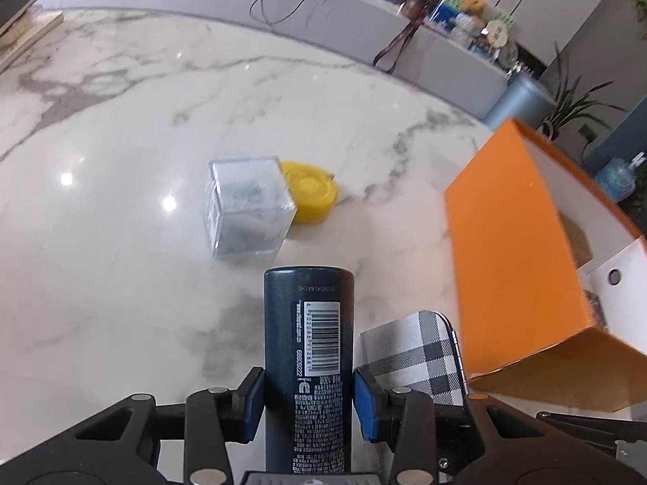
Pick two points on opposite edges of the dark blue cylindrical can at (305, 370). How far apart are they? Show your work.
Actual size: about 3.5 cm
Endpoints: (266, 370), (351, 370)
Size in pixels = 351 - 266 = 85 px
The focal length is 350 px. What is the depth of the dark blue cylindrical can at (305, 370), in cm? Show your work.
Distance from the camera = focal length * actual size / size in pixels = 350 * 3.5 / 85 = 14.4 cm
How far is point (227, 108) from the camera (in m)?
0.298
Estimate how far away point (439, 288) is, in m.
0.277
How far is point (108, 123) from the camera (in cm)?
24.4
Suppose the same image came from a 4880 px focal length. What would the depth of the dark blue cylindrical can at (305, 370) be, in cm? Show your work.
Distance from the camera = focal length * actual size / size in pixels = 4880 * 3.5 / 85 = 200.9 cm
